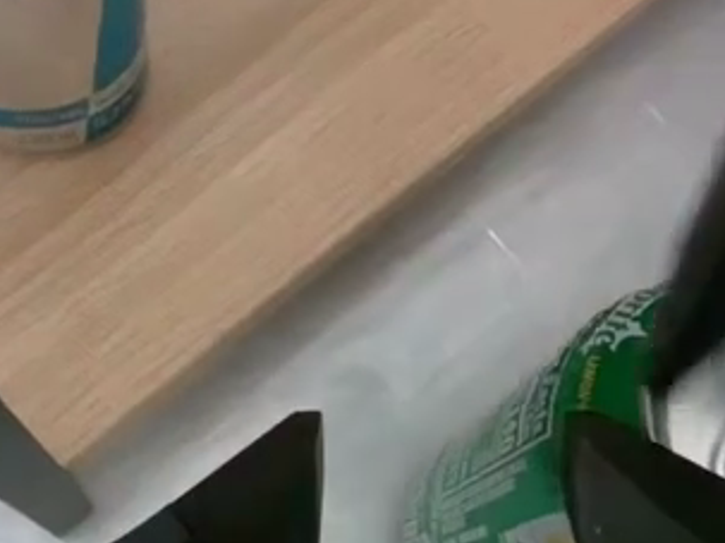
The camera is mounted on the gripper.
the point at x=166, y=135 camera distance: 188 mm
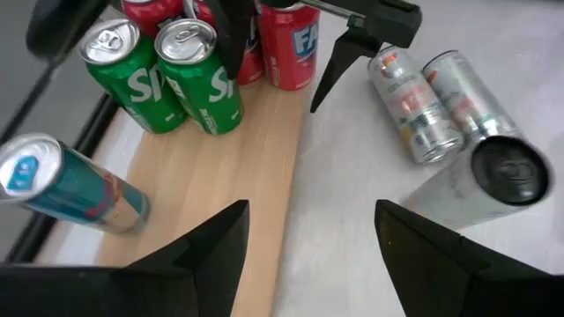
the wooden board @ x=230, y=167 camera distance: 331 mm
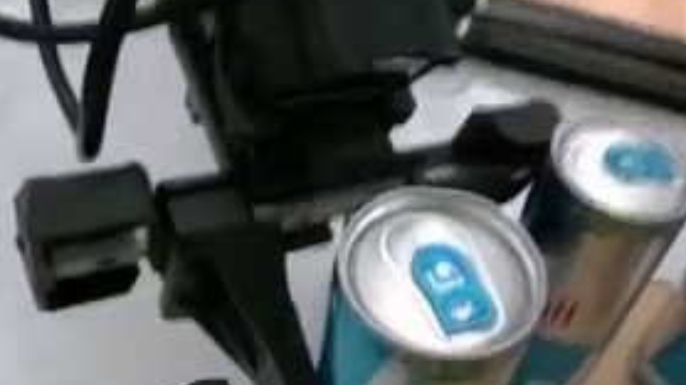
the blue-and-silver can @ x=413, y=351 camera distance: 198 mm
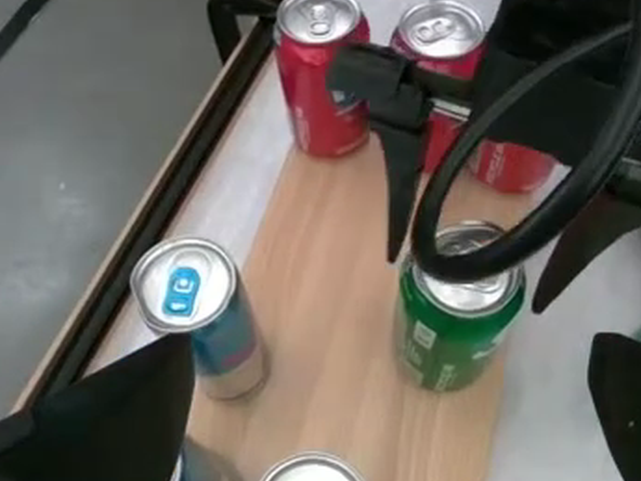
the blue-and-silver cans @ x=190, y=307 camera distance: 285 mm
